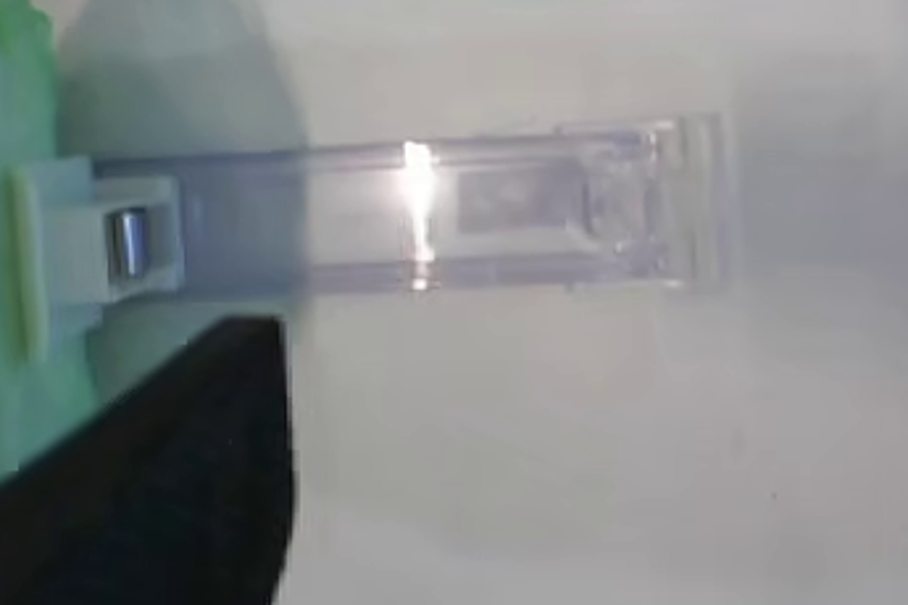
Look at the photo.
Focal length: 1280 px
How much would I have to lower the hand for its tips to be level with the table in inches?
Around 6.8 inches.
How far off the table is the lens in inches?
Around 11.6 inches.
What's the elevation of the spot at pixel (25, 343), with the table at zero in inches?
Around 2.1 inches.
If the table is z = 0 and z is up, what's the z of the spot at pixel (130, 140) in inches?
Around 0.0 inches.
